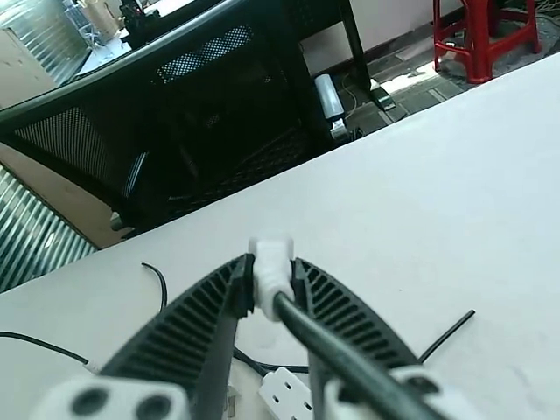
- Does the spot at pixel 325,343 sit beyond the 4 inches mark from the camera? (yes/no)
- No
- The spot at pixel 439,22 closer than 100 inches to the lens? (yes/no)
- Yes
- Depth estimate for the white outlet socket located at 286,390, please. A rough figure will do.
- I'd say 11 inches.
- Which lies at a shorter distance from the camera: the spot at pixel 59,316 or the spot at pixel 333,358?
- The spot at pixel 333,358 is in front.
- Work out whether the spot at pixel 334,192 or the spot at pixel 23,18 is the more distant one.
- the spot at pixel 23,18
- What's the camera depth reading for the spot at pixel 487,263? A rough figure will do.
- I'd say 12 inches.
- How much is the distance from the spot at pixel 333,358 to the spot at pixel 334,192? A rough figure will do.
- Just about 14 inches.
